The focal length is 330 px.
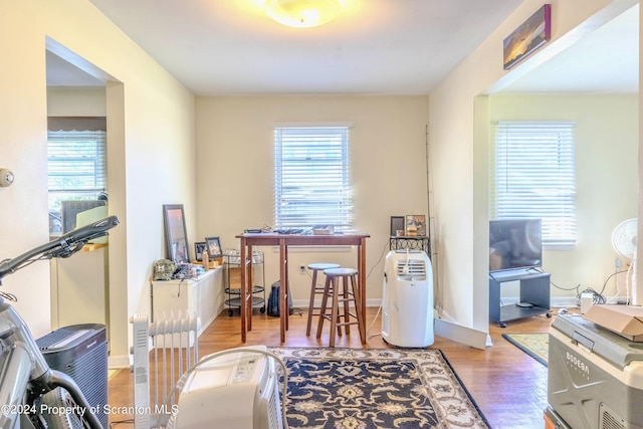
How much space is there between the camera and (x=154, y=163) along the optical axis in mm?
2969

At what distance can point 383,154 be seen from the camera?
4.07 meters

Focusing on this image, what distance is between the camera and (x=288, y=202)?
4098mm

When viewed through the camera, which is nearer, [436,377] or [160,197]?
[436,377]

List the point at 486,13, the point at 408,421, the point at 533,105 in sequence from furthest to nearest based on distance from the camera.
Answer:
the point at 533,105 → the point at 486,13 → the point at 408,421

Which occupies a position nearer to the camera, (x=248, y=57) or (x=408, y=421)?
(x=408, y=421)

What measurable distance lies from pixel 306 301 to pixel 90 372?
2646 millimetres

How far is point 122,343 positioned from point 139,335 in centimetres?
132

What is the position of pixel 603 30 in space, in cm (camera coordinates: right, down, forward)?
(205, -134, 244)

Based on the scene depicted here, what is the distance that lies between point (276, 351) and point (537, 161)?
3.65 m

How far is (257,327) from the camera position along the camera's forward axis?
3.41 m

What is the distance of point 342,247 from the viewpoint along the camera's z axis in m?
4.06

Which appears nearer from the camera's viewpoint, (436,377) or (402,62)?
(436,377)

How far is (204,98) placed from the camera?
4.03 meters

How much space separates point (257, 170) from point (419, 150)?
6.52 ft

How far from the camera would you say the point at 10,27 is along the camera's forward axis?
157 centimetres

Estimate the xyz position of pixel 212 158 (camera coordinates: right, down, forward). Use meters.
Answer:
(-1.33, -0.68, 4.06)

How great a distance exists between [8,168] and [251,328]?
237 centimetres

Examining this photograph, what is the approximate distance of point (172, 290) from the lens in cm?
292

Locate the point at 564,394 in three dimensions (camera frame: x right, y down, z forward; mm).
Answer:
(900, 667, 1239)

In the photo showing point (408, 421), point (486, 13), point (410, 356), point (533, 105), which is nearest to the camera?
point (408, 421)

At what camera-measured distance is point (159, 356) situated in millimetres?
2768

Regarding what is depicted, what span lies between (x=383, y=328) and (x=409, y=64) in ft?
8.01
